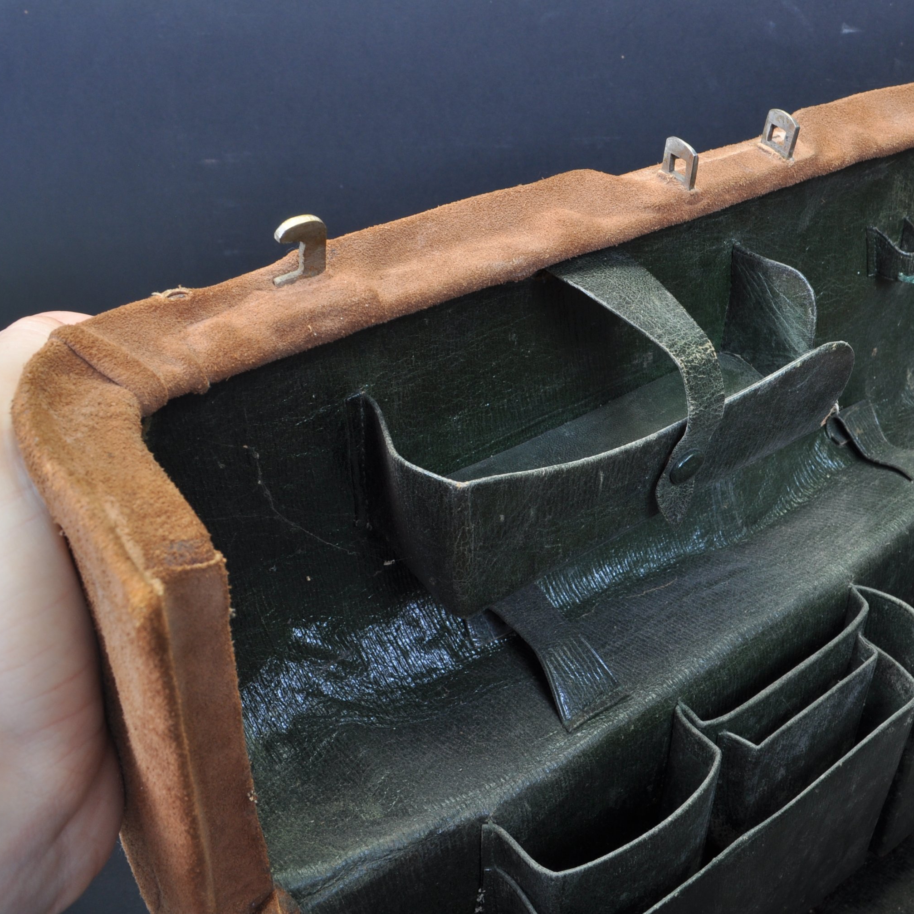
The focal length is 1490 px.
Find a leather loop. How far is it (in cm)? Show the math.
Pixel: (674, 340)
Edges: (613, 251), (688, 508)
Span in the image = √((688 − 613)² + (508 − 251)²) = 268 px
Real span ≈ 7.1 cm
Depth = focal length × real span ÷ span in the image = 1490 × 7.1 ÷ 268 = 39.5 cm
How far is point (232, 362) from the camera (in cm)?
34.6
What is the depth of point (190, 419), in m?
0.353
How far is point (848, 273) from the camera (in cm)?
49.1
